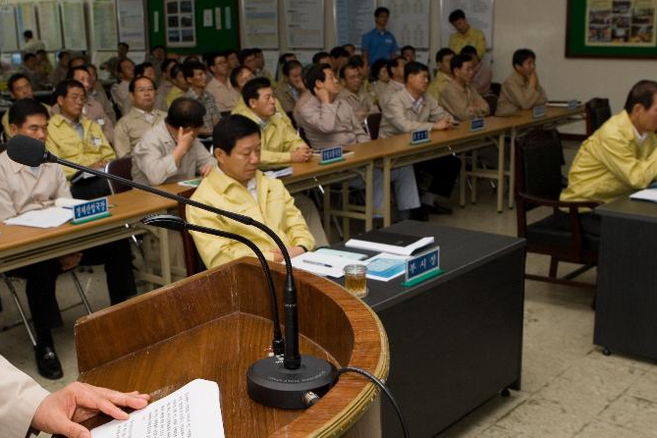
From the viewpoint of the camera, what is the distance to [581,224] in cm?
402

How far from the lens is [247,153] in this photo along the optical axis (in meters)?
3.02

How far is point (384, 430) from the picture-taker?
2.46 meters

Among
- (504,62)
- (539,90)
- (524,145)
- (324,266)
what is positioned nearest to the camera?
(324,266)

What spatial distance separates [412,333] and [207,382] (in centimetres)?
148

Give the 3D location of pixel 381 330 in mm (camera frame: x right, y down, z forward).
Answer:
(66, 142, 998)

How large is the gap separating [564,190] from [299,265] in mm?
2306

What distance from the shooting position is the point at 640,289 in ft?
11.2

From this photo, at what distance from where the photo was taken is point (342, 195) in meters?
5.70

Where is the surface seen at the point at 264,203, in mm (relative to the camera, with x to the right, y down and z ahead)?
(-267, -63, 3172)

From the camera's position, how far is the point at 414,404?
256 centimetres

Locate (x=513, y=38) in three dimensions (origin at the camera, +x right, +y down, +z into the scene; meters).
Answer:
(2.04, -2.01, 8.74)

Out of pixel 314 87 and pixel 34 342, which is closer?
pixel 34 342

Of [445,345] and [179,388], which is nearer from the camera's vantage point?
[179,388]

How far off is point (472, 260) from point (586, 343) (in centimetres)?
123

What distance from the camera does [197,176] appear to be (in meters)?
4.76

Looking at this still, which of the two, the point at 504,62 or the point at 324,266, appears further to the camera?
the point at 504,62

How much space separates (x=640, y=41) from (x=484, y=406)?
605 centimetres

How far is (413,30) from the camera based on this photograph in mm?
9354

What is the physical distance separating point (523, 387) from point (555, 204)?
1.12 metres

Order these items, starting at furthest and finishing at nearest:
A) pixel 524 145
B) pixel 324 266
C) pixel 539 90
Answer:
pixel 539 90 → pixel 524 145 → pixel 324 266

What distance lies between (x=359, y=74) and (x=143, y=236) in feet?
10.1

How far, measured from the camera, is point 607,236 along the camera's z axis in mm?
3458
